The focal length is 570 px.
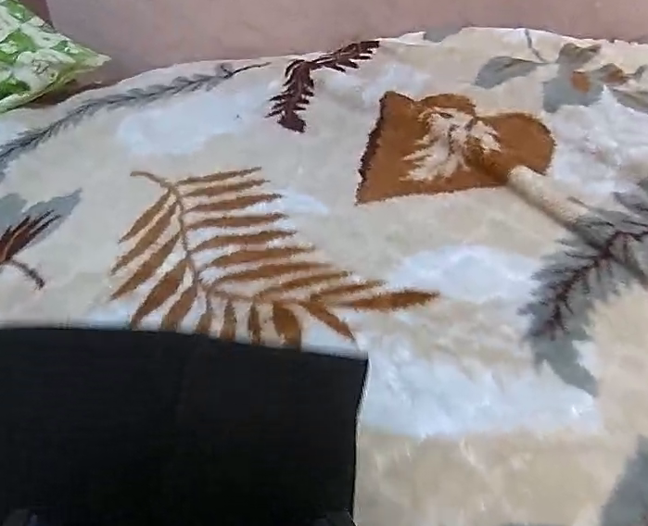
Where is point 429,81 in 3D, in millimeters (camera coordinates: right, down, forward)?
(82, -134, 401)

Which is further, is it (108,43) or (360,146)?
(108,43)

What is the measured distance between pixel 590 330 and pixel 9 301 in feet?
0.941

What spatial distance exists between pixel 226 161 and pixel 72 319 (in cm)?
14.3

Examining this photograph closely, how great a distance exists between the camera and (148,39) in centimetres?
52.4

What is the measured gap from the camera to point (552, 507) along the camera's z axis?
6.74 inches

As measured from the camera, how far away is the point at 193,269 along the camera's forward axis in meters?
0.274

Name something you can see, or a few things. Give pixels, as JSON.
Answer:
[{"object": "pants", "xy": [107, 423]}]

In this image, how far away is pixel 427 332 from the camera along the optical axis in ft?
0.766

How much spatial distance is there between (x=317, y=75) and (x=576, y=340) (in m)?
0.272

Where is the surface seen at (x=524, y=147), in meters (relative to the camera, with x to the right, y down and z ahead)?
(0.124, -0.073, 0.331)

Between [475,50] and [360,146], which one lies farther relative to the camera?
[475,50]

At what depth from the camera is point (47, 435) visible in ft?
0.517

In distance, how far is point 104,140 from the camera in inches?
15.47

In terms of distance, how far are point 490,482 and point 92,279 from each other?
0.708 feet

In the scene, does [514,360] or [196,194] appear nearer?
[514,360]

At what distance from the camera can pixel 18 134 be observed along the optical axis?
0.425m

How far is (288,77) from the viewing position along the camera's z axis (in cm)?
43.3
